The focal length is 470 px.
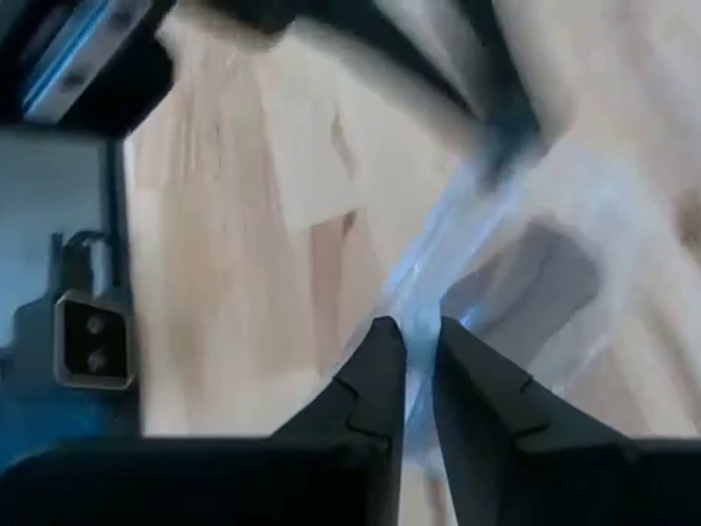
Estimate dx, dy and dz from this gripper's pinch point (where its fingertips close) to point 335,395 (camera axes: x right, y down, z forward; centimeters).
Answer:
(-1.9, 0.1, -4.0)

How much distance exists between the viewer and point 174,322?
0.253m

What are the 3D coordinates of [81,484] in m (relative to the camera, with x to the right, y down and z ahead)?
(-0.020, 0.016, 0.036)

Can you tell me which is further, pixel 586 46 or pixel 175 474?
pixel 586 46

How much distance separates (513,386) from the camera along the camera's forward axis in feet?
0.229

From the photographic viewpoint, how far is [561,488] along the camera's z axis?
49 millimetres

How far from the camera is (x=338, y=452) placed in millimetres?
35

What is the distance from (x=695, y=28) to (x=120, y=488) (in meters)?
0.289

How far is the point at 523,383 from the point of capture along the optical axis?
7.0 cm

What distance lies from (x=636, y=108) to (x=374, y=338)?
202 mm

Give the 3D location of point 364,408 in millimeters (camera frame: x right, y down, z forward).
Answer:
(2, 20, 64)

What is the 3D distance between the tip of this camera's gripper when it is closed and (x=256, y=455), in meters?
0.077

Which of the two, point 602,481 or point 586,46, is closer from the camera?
point 602,481

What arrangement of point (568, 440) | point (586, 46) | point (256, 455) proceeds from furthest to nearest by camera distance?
1. point (586, 46)
2. point (568, 440)
3. point (256, 455)

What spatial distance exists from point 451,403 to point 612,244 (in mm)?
138

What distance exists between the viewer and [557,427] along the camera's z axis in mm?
58

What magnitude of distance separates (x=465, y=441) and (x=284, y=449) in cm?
5.5

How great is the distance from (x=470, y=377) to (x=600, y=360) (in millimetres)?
130

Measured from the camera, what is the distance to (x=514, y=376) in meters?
0.073

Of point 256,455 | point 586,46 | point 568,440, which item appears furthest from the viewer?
point 586,46

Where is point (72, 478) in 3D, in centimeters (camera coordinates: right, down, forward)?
(-2.0, 1.6, 3.6)

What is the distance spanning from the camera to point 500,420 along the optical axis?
6.5 centimetres

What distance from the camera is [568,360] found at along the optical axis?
182mm

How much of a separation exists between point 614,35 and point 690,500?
0.848ft

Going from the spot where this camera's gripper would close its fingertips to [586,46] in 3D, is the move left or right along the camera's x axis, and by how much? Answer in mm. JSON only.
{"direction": "right", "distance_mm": 103}
